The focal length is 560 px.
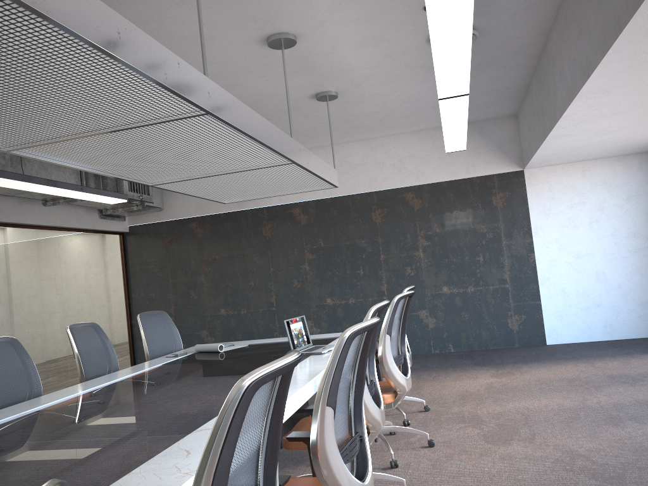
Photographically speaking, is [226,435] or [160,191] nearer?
[226,435]

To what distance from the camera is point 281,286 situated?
8978 mm

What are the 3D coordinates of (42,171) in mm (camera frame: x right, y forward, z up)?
(-3228, 6427, 815)

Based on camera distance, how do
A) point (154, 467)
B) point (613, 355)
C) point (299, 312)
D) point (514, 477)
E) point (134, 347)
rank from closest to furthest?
point (154, 467), point (514, 477), point (613, 355), point (299, 312), point (134, 347)

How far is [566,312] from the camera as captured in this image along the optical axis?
26.1ft

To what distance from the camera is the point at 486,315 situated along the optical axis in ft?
27.0

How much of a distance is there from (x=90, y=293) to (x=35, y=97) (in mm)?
6643

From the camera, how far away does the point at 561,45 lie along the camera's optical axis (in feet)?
15.6

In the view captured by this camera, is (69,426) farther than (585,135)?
No

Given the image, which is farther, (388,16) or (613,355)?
(613,355)

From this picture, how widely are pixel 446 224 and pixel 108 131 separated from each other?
604cm

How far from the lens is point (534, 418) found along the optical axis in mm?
4563

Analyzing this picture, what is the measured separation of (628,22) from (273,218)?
6.51 meters

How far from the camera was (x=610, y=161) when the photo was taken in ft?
25.9

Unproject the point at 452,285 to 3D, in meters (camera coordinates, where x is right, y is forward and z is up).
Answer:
(1.91, 8.36, -0.63)

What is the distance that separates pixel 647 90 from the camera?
14.8 feet

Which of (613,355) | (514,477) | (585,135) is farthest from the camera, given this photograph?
(613,355)

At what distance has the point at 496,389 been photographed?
224 inches

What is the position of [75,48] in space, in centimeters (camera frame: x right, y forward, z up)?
(-95, 215, 74)

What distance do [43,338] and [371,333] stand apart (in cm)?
666

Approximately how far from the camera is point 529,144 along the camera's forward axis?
23.9ft

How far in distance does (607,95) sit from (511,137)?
3709 millimetres

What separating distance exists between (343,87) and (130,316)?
18.9 feet
